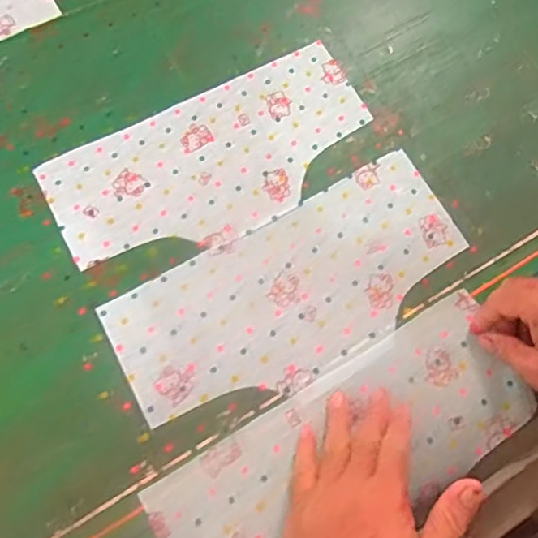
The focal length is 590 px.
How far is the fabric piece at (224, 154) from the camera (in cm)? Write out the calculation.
Edge pixels: (61, 237), (363, 102)
Physical span ≈ 33.3 cm
Span in the image = sqrt((363 - 61)^2 + (237 - 102)^2) = 331 px
Depth = focal length * physical span / span in the image = 590 * 33.3 / 331 = 59.4 cm
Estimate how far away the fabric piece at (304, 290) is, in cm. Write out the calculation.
Edge pixels: (128, 385), (450, 216)
Physical span ≈ 33.2 cm
Span in the image = sqrt((450 - 128)^2 + (385 - 216)^2) = 364 px
Depth = focal length * physical span / span in the image = 590 * 33.2 / 364 = 53.8 cm
